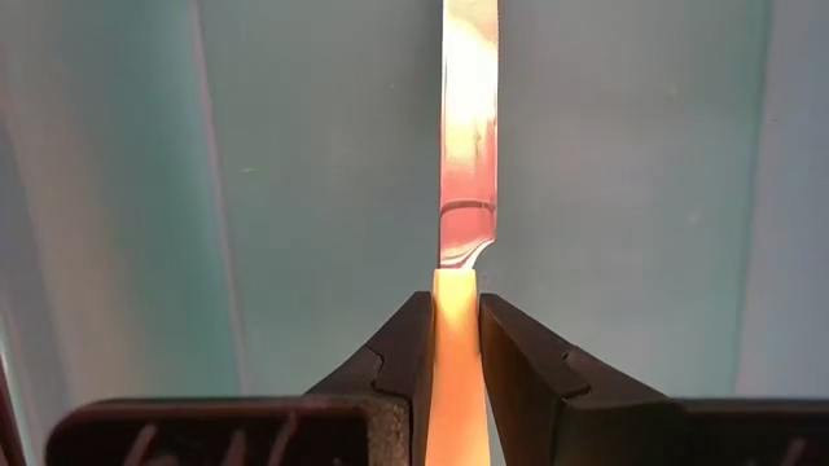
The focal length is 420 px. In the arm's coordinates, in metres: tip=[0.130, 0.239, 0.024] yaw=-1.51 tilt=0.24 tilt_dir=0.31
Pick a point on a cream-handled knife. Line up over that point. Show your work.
Cream-handled knife: pixel (464, 207)
Where the gripper would land: (457, 310)
Offset right in the image ≈ 0.002 m
Offset up in the image ≈ 0.027 m
Image right, in the arm's axes = (cos(yaw), sin(yaw)) = (cos(-1.51), sin(-1.51)) = (0.061, -0.998)
Image up, in the arm's axes = (-sin(yaw), cos(yaw)) = (0.998, 0.061)
Move = offset right * image right + offset up * image up = 0.002 * (0.061, -0.998) + 0.027 * (0.998, 0.061) = (0.027, 0.000) m
New position = tip + move = (0.130, 0.239) + (0.027, 0.000) = (0.157, 0.239) m
Distance to move = sqrt(0.027^2 + 0.000^2) = 0.027 m
Lined up already (within 0.02 m)? 0.027 >= 0.02, so no
